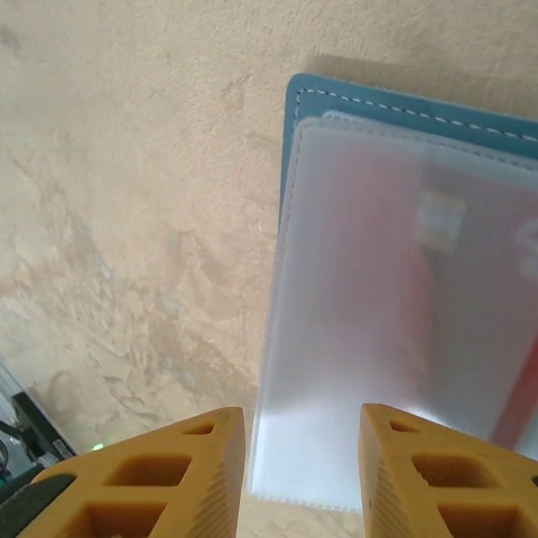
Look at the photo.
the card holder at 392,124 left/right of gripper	right
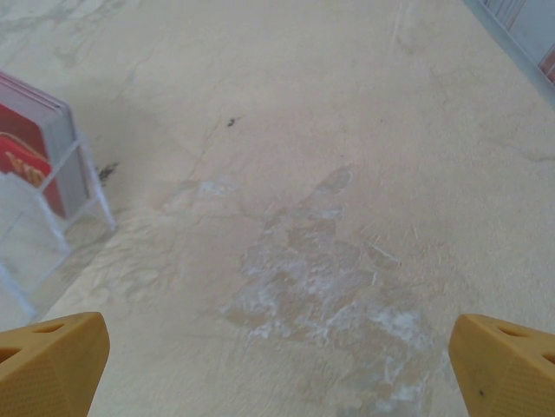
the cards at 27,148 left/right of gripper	left
